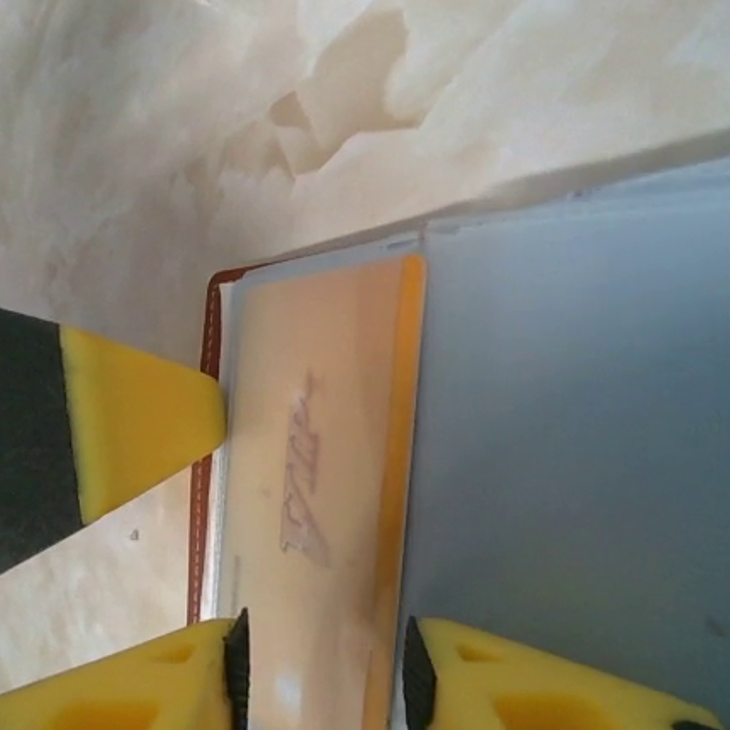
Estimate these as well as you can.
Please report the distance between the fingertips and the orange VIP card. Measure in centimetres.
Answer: 5.3 centimeters
